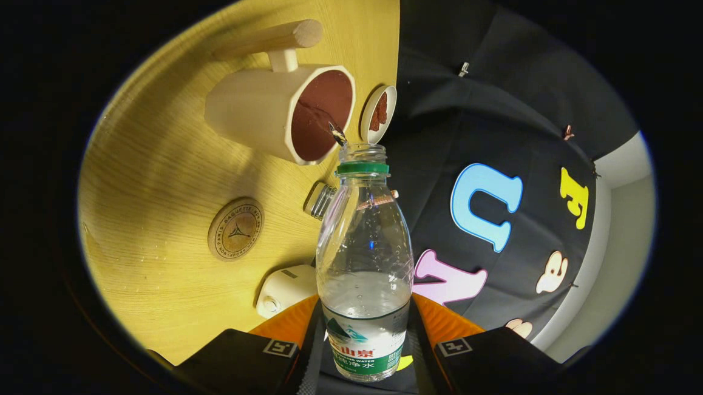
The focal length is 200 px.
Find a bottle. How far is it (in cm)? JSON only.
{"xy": [364, 245], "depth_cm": 9.7}
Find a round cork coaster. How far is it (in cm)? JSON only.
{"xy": [237, 222], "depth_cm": 21.1}
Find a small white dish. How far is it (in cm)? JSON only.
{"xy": [375, 139], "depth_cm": 54.8}
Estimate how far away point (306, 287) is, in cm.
30.7
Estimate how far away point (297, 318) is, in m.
0.096
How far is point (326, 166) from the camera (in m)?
0.405
